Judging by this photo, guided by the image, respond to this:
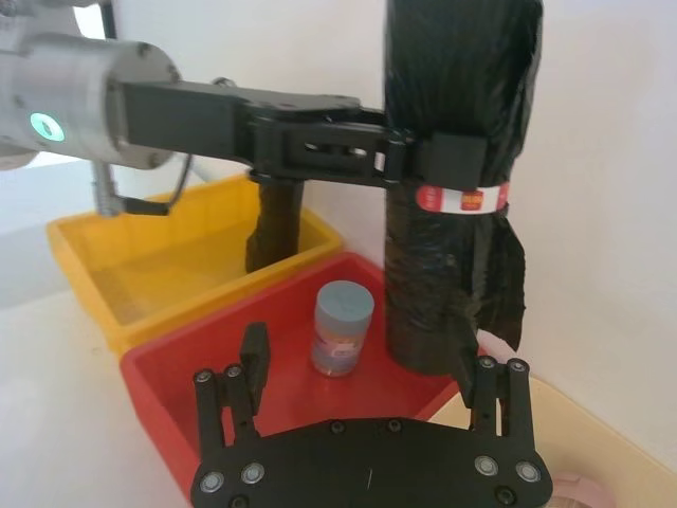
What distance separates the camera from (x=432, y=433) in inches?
4.38

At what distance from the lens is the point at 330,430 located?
11.3cm

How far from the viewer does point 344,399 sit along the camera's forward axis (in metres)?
0.371

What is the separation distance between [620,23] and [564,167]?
83mm

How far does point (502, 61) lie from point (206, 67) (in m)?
0.509

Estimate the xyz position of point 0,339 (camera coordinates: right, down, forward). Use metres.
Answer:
(-0.308, 0.077, 0.374)

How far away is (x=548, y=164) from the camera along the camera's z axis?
0.905 ft

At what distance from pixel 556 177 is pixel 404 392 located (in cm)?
22.6

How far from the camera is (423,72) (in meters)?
0.134

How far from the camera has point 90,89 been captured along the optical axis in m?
0.164

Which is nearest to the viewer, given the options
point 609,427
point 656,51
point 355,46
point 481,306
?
point 481,306

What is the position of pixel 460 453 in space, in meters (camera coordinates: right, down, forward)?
(0.031, 0.051, 0.105)

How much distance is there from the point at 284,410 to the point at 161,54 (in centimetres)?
28.3

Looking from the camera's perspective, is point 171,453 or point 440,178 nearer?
point 440,178

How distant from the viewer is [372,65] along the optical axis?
1.151 feet

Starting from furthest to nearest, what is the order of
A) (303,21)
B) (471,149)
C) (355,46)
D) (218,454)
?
(303,21) → (355,46) → (471,149) → (218,454)

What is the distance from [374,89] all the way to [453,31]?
0.246 metres

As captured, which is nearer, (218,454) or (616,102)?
(218,454)

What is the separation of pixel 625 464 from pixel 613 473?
0.046 ft

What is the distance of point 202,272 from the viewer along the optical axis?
0.467 meters

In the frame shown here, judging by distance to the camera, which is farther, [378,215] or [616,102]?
[378,215]

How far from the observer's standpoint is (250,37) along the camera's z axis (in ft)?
1.493

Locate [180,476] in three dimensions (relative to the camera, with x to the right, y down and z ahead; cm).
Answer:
(-9.5, 13.2, 24.5)
